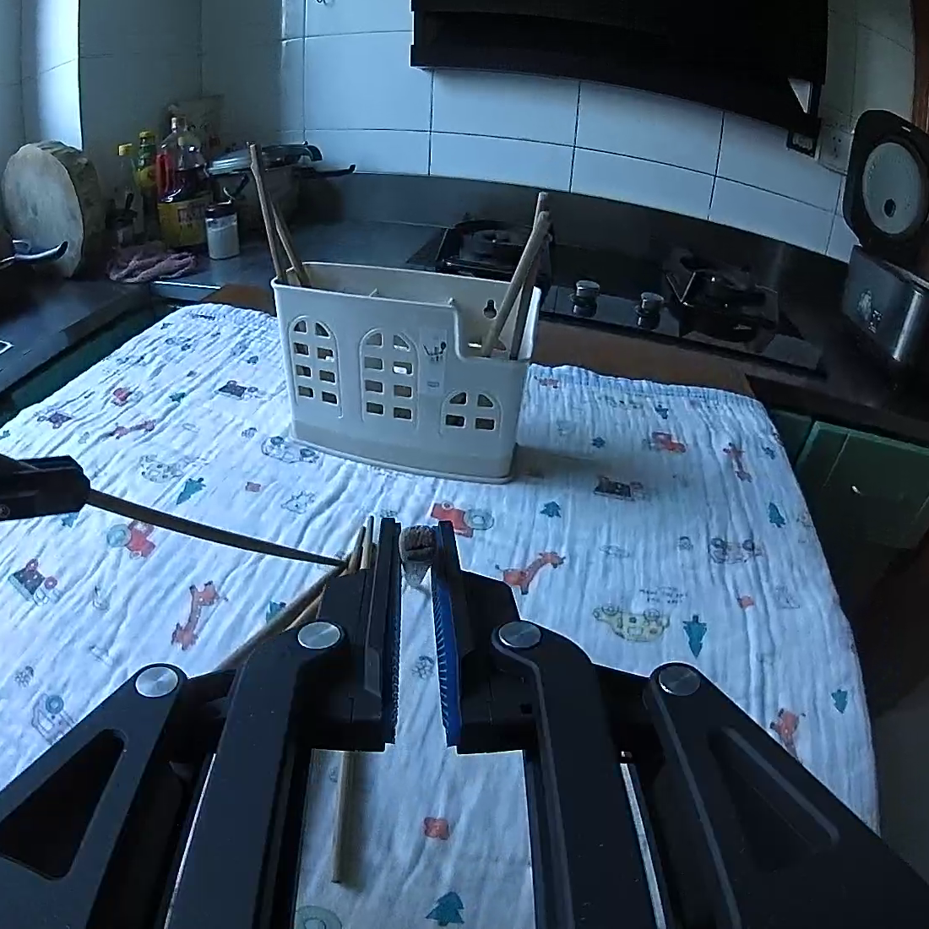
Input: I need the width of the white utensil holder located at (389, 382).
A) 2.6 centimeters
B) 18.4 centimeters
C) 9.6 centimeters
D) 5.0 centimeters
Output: B
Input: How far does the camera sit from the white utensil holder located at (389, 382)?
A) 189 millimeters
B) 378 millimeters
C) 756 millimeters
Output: B
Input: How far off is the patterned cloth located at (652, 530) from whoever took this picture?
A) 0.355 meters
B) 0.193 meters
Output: A
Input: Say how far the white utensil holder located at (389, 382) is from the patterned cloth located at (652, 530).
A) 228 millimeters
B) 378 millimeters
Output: A
